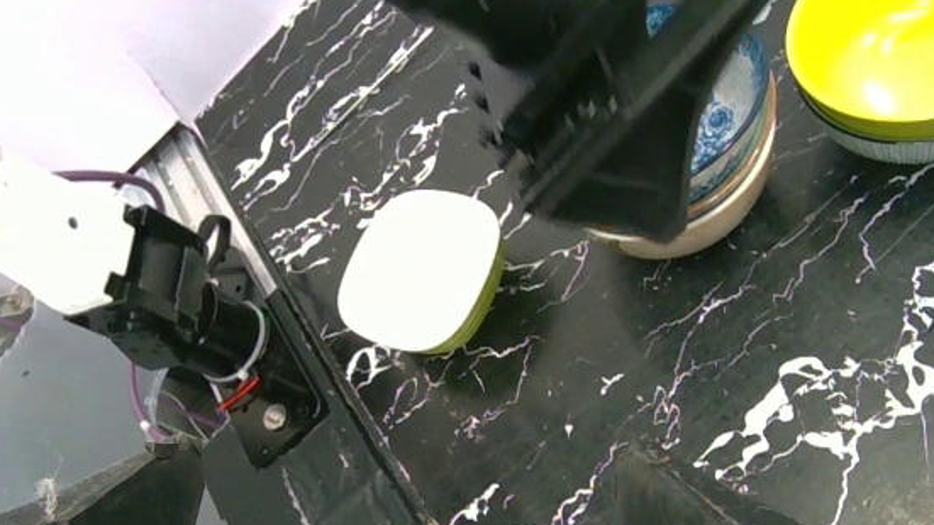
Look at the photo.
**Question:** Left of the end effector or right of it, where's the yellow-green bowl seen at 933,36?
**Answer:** The answer is right.

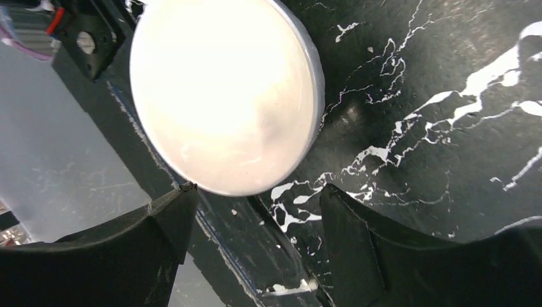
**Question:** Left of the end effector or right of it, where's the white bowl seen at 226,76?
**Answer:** The answer is left.

